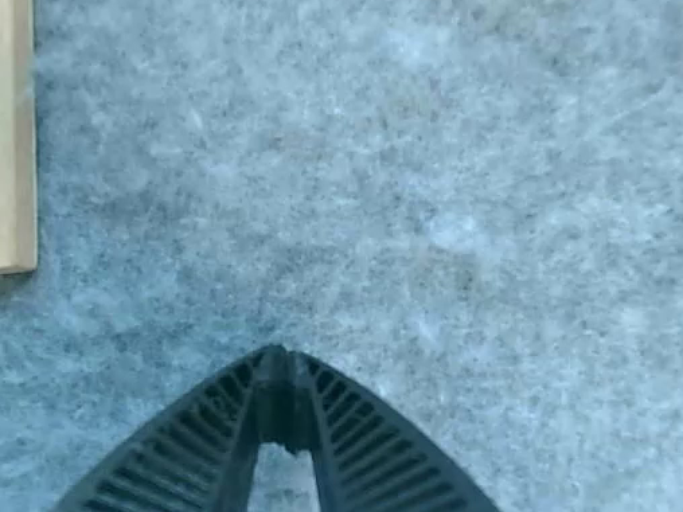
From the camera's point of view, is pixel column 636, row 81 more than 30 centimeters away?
no
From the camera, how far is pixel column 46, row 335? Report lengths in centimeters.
13.9 centimeters
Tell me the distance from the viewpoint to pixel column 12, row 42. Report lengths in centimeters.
14.0 centimeters
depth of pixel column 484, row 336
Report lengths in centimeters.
13.1 centimeters
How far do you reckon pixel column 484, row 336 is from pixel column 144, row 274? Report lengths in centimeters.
7.7 centimeters
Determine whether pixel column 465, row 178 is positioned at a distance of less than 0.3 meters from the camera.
yes
